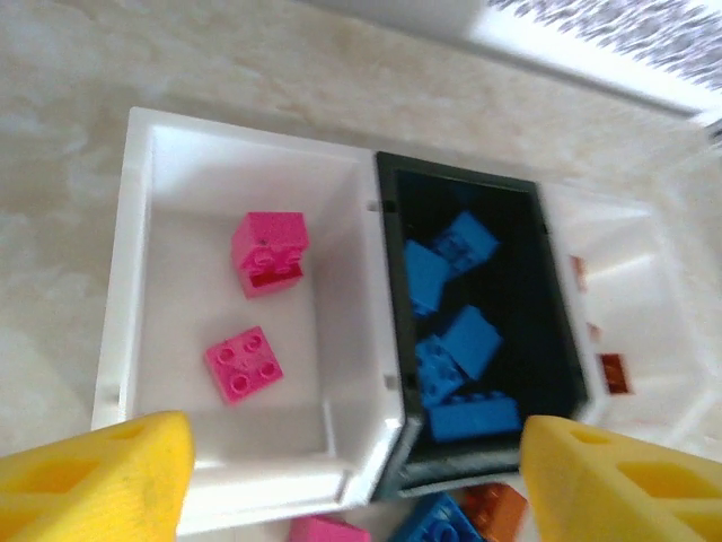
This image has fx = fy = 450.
Query: How far is the adjoining black tray seen at 393,282 from me, looking through this camera? [inches] Roughly is fine.
Result: 9 in
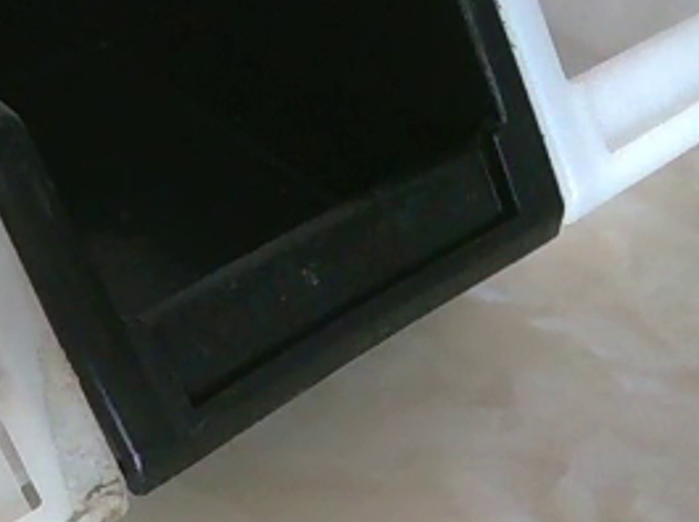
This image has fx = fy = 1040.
Query: How far is the black tray seen at 162,83 from me, looking through this camera? [inches] Roughly is fine.
Result: 13 in
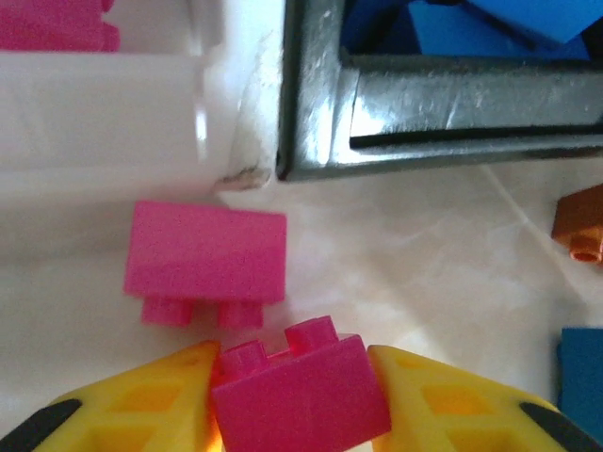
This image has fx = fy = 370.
Query: How far is point 480,145 from me, looking through this camera? [inches] Roughly is fine.
Result: 4 in
